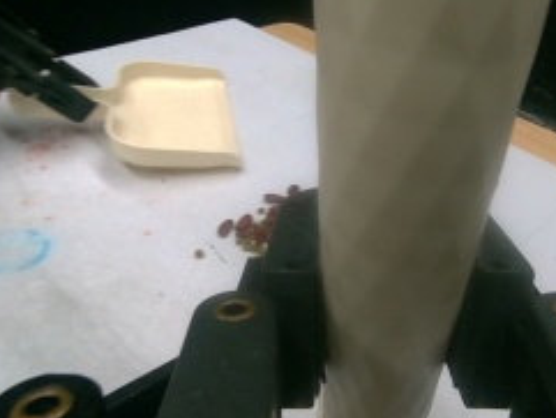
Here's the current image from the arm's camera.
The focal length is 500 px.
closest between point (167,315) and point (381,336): Point (381,336).
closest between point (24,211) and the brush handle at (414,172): The brush handle at (414,172).
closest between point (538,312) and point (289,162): Point (538,312).
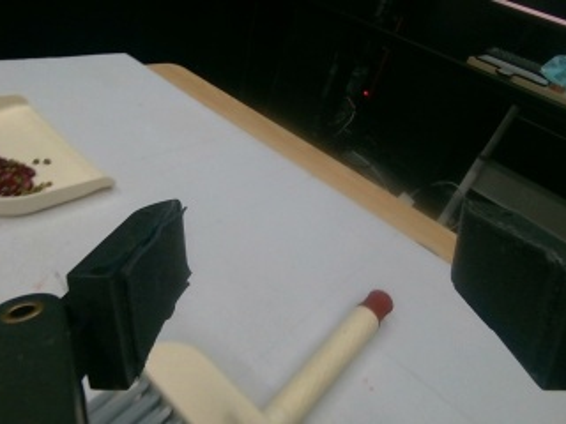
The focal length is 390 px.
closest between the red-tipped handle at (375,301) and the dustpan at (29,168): The red-tipped handle.
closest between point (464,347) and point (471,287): Point (471,287).
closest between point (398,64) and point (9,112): Point (9,112).
